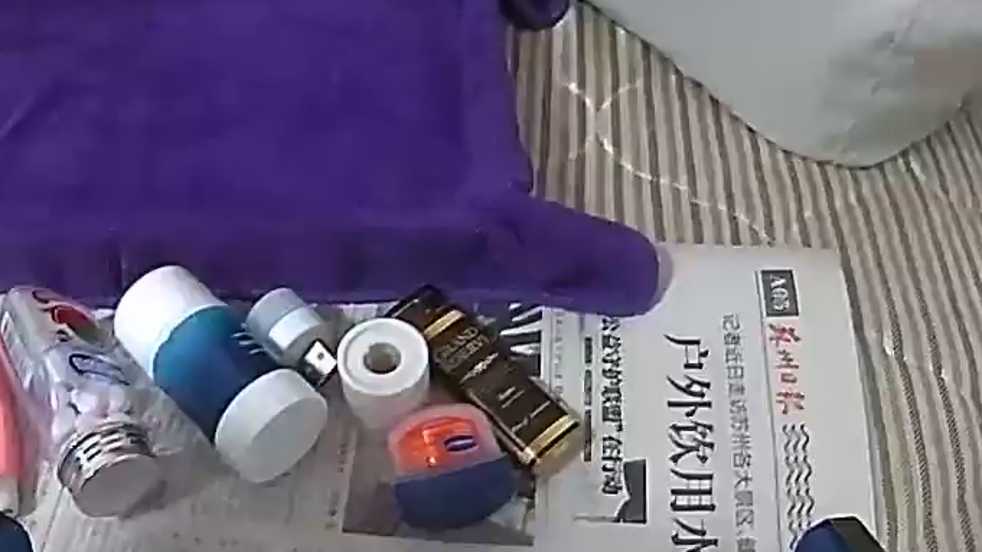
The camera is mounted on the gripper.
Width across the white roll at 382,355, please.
28 mm
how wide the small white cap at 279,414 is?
35 mm
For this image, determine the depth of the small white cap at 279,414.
264 mm
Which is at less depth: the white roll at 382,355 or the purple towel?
the white roll
